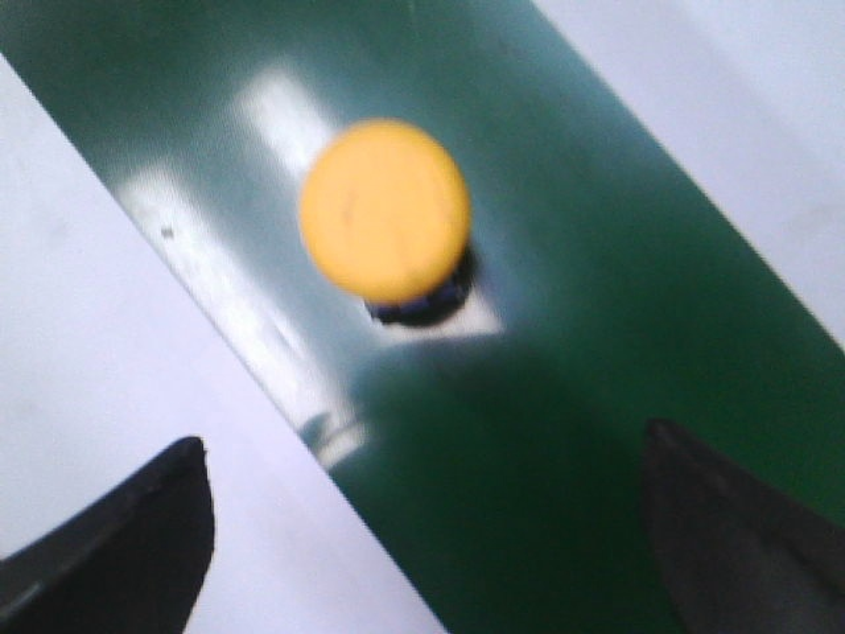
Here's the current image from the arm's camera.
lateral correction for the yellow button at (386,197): Left
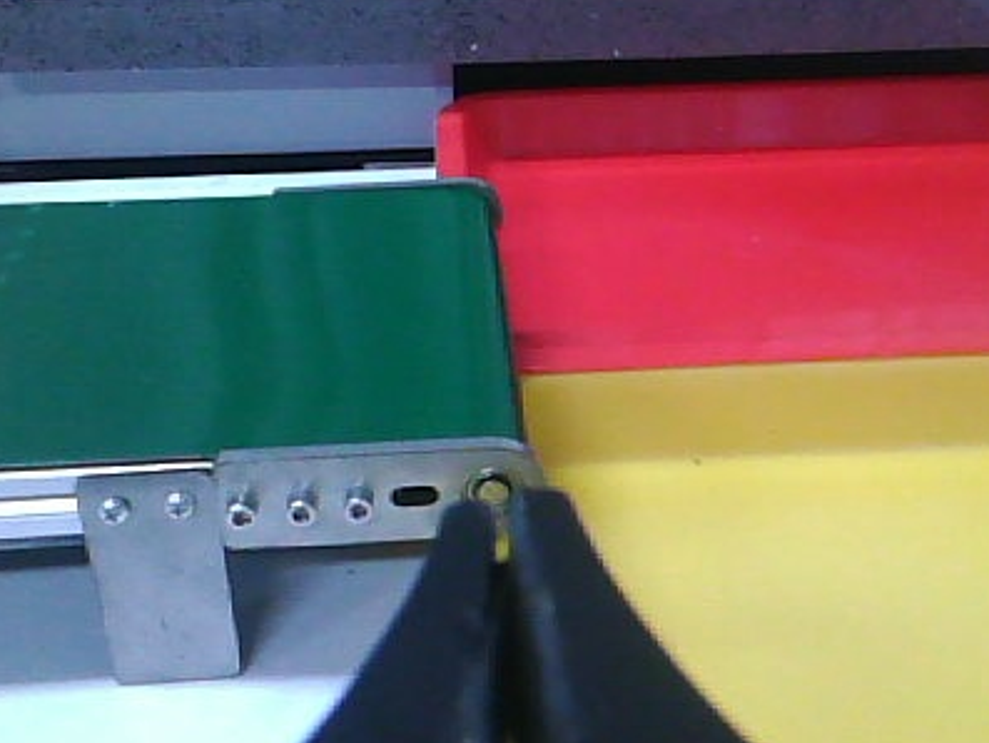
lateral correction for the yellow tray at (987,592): Right
